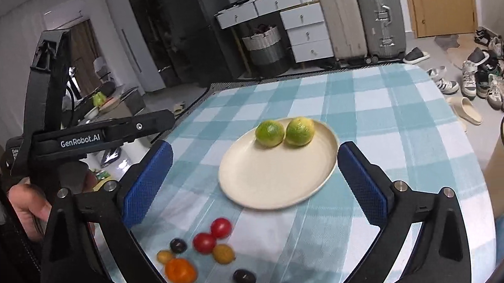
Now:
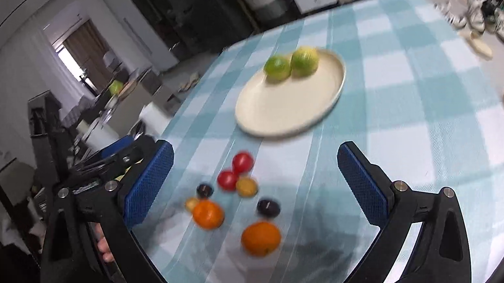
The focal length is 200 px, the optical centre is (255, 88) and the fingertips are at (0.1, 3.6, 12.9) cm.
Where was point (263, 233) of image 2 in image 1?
out of view
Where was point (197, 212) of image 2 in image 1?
[170, 268]
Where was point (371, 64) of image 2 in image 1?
[365, 142]
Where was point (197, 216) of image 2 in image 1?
[169, 273]
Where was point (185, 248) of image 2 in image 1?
out of view
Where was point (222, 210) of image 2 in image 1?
[196, 270]
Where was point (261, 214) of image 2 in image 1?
out of view
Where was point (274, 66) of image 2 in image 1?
[266, 131]
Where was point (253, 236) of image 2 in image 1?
out of view
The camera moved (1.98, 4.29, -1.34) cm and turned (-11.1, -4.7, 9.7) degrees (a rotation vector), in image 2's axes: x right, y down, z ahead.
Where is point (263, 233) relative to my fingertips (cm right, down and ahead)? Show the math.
Match in image 1: out of view, so can't triangulate
Estimated depth ≈ 15.0 cm
Right of the camera ≈ 0.7 cm
Down from the camera ≈ 13.6 cm
Offset = (right, down, depth) − fingertips = (0.7, 13.6, 15.0) − (0.1, 3.6, 12.9) = (0.6, 10.0, 2.1) cm
Would the fingertips close on that exact spot? no
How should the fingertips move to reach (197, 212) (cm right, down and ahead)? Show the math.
Match in image 1: (170, 268)
Lens distortion: too large to triangulate
Estimated depth ≈ 20.1 cm
Right of the camera ≈ -7.0 cm
Down from the camera ≈ 15.0 cm
Offset = (right, down, depth) − fingertips = (-7.0, 15.0, 20.1) − (0.1, 3.6, 12.9) = (-7.1, 11.4, 7.2) cm
Would the fingertips close on that exact spot? no
